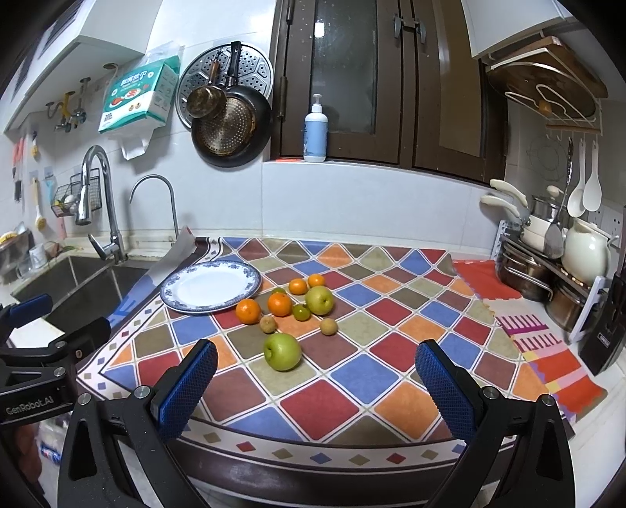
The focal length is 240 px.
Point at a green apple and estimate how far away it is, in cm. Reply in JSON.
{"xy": [281, 350], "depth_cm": 28.0}
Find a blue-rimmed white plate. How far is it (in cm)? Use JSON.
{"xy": [209, 286], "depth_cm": 47.2}
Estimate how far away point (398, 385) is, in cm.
27.3
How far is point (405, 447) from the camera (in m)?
0.190
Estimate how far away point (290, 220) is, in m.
0.636
